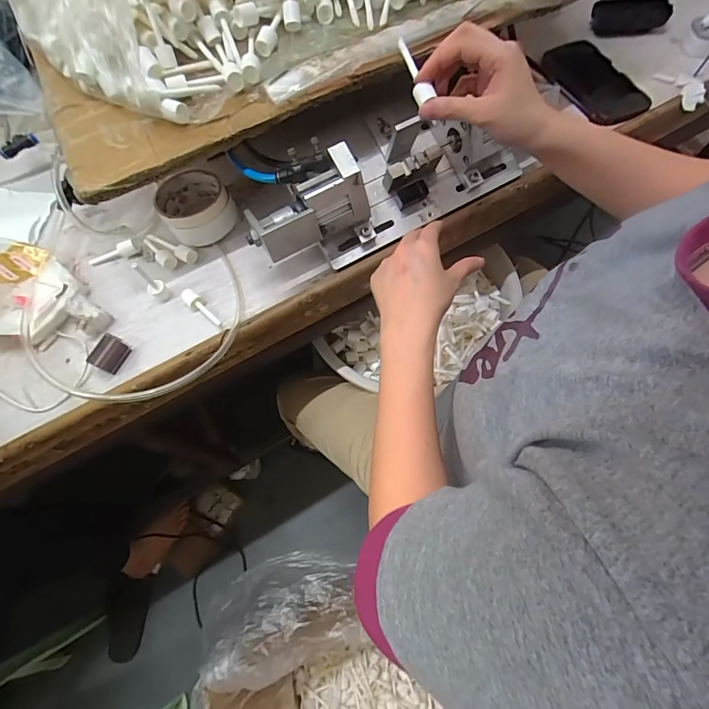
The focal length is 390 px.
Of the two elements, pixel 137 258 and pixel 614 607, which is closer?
pixel 614 607

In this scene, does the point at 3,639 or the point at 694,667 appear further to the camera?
the point at 3,639

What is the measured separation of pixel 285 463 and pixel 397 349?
857 mm

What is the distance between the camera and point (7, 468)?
1.391 feet

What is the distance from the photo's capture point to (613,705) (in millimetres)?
102

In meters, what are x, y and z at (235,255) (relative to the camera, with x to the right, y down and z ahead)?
(-0.154, -0.128, 0.503)

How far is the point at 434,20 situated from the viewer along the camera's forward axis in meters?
0.41

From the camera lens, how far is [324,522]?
105.8 cm

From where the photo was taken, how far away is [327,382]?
0.66 meters

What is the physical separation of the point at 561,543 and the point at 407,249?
288 mm

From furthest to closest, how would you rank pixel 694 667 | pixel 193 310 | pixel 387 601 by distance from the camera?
pixel 193 310 > pixel 387 601 > pixel 694 667

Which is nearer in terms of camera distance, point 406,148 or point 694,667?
point 694,667

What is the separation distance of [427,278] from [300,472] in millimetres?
898

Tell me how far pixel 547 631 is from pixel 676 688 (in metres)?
0.03

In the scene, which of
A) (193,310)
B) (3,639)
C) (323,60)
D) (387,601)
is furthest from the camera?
(3,639)

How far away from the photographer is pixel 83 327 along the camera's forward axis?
45.0 centimetres

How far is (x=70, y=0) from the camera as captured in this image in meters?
0.37

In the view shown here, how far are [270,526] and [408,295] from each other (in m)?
0.96

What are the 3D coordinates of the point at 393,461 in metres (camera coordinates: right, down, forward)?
(0.030, 0.084, 0.306)

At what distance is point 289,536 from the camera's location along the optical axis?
40.52 inches

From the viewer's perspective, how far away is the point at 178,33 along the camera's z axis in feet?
1.38

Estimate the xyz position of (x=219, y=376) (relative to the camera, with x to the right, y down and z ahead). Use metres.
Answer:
(-0.171, 0.028, 0.492)

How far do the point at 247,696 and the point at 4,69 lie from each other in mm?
1058
